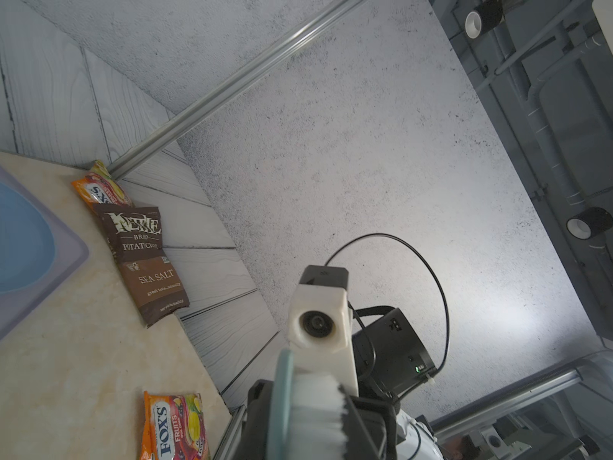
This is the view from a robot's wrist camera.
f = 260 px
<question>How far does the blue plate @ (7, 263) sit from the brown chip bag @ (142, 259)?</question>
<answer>219 millimeters.</answer>
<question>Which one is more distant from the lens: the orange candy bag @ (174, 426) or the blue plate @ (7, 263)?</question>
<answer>The orange candy bag.</answer>
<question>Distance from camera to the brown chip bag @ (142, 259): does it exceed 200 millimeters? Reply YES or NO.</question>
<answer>YES.</answer>
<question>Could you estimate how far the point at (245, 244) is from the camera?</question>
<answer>814 millimeters.</answer>
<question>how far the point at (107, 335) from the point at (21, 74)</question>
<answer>439 millimeters.</answer>
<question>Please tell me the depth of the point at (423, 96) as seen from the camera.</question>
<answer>753 millimeters.</answer>
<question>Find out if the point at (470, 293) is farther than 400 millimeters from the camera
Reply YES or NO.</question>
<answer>YES.</answer>
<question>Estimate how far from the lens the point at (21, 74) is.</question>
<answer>419 millimeters.</answer>
